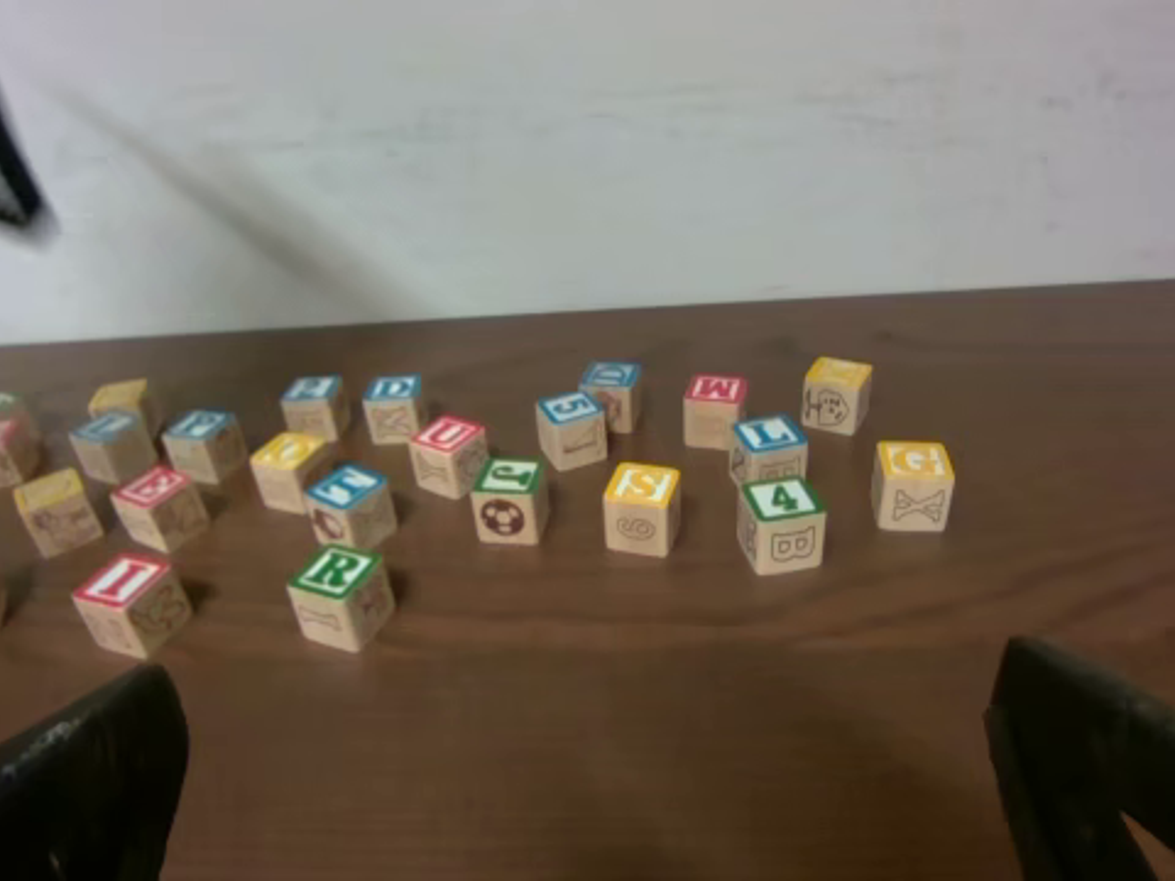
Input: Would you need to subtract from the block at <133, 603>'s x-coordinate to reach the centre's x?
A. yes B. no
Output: B
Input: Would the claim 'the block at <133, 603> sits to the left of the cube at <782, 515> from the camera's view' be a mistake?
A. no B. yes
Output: A
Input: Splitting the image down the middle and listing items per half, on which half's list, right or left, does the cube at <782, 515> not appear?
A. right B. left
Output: B
